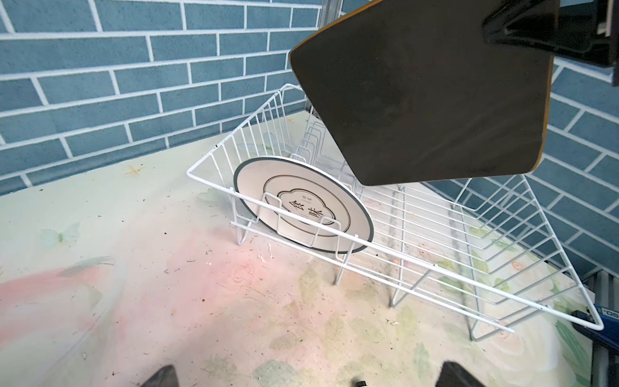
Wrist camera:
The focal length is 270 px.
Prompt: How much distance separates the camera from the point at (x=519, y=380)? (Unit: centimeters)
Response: 30.9cm

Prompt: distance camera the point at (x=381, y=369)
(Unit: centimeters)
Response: 29.0cm

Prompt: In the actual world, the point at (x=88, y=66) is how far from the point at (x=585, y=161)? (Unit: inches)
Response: 31.5in

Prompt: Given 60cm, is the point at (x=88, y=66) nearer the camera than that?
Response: yes

